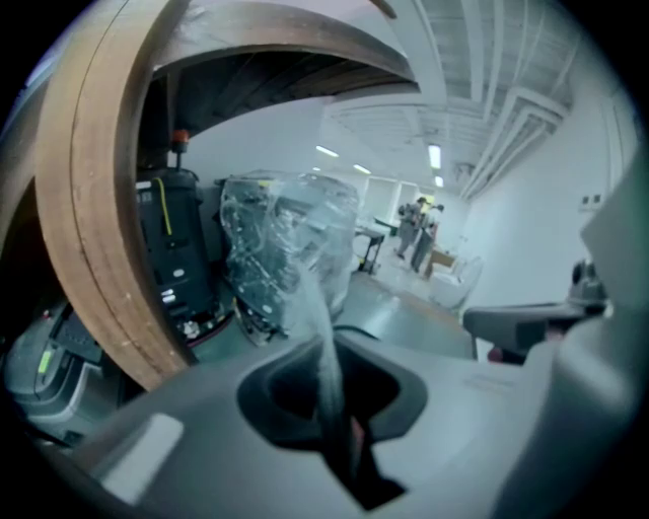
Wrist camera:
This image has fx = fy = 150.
Need depth of the surface at (249, 336) from the camera. (in inches)
34.8 inches
Where along the depth axis is the surface at (358, 297), counting from the camera? (in inches)
63.8 inches
How far is the surface at (249, 348) from me, looking through this camera? (in inches)
34.8 inches
